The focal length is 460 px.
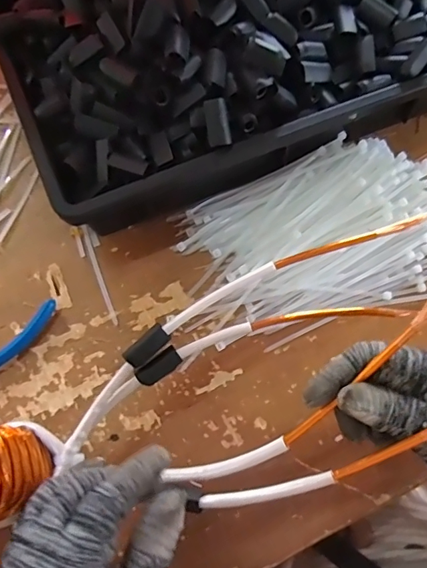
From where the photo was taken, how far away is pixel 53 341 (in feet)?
1.269

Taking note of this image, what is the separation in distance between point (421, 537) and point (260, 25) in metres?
0.479

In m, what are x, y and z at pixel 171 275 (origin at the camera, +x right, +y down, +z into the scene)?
(-0.034, -0.006, 0.399)

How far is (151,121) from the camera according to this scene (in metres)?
0.377

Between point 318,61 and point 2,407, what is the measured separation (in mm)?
368

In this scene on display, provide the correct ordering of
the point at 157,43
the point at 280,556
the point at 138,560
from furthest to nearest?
the point at 157,43
the point at 280,556
the point at 138,560

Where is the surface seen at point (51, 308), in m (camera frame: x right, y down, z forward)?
(-0.130, 0.022, 0.395)

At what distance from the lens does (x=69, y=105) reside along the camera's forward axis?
0.385m

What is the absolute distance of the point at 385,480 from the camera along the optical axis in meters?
0.324

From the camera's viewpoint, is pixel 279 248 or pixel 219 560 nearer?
pixel 219 560

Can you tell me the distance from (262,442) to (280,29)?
1.070 ft

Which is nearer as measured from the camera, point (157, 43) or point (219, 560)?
point (219, 560)

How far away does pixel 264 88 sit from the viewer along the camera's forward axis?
0.356m

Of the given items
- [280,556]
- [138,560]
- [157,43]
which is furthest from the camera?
[157,43]

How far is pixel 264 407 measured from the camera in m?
0.353

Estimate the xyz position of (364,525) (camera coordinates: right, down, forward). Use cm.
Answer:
(15.2, 24.4, 43.1)

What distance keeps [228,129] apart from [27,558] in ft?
0.976

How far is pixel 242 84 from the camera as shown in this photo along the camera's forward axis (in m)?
0.365

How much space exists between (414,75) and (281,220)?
0.510ft

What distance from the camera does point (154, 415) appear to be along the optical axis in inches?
14.11

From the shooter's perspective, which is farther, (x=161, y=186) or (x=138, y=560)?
(x=161, y=186)

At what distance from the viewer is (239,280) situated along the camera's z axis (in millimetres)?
379

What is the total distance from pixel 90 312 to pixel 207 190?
0.461 ft
